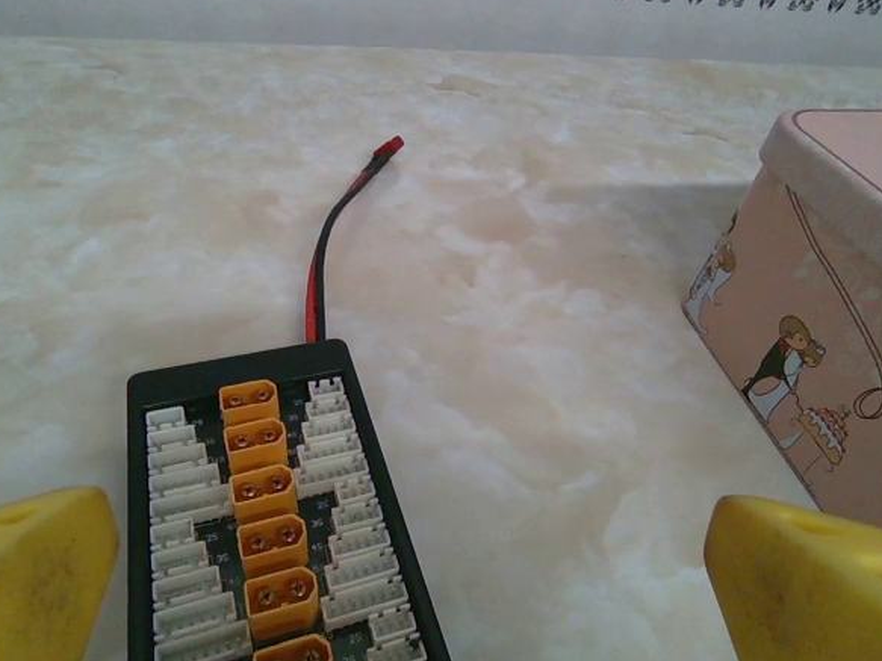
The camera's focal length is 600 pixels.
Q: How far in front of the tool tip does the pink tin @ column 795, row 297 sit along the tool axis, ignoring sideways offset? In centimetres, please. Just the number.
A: 10.4
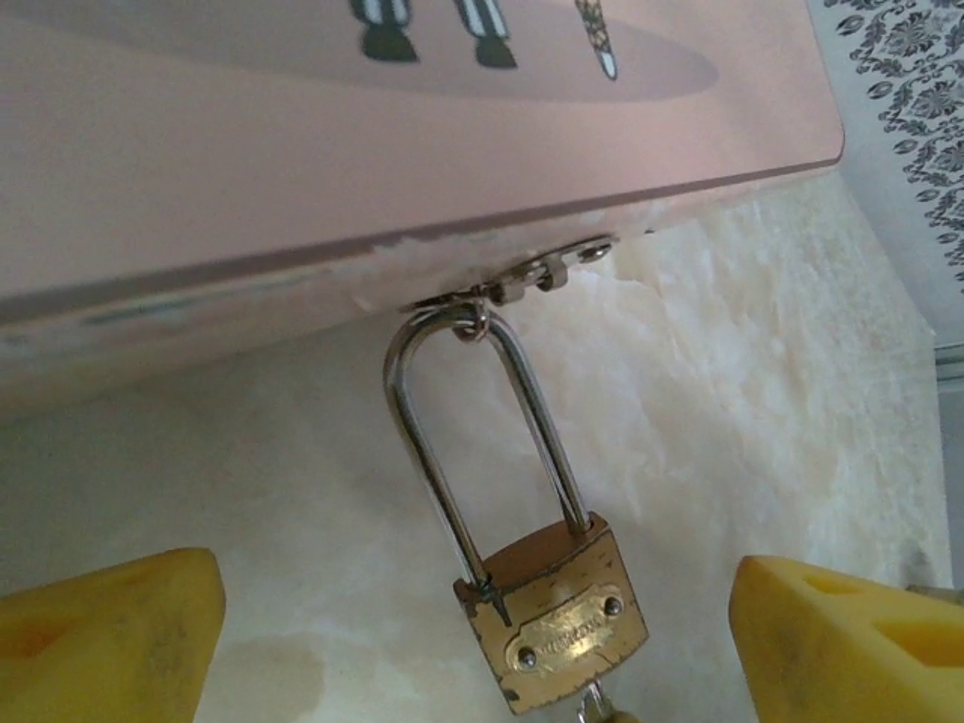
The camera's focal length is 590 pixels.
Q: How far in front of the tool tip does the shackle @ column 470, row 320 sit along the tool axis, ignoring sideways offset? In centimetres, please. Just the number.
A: 2.5
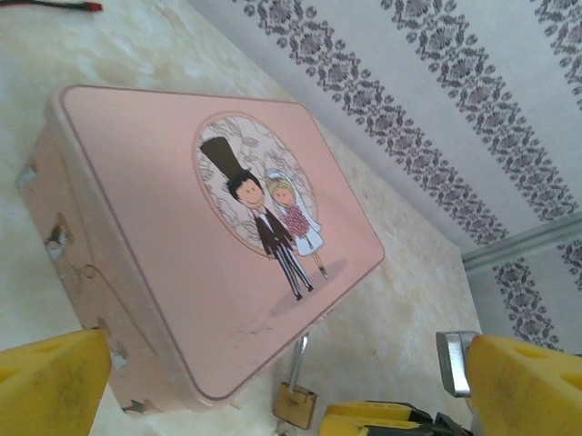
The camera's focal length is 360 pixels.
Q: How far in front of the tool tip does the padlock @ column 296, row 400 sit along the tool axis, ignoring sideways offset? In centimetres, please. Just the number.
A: 11.6
